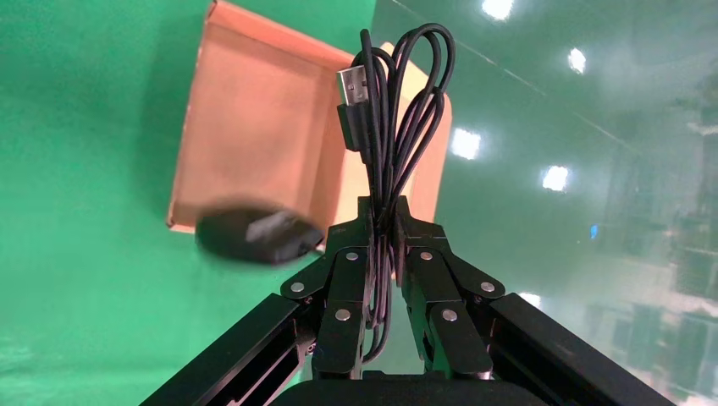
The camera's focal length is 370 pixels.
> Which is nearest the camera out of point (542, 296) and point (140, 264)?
I'd say point (140, 264).
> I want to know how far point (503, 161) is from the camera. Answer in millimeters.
660 millimetres.
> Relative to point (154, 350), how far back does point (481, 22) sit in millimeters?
By about 208 millimetres.
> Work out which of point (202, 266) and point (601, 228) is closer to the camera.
It looks like point (202, 266) is nearer.
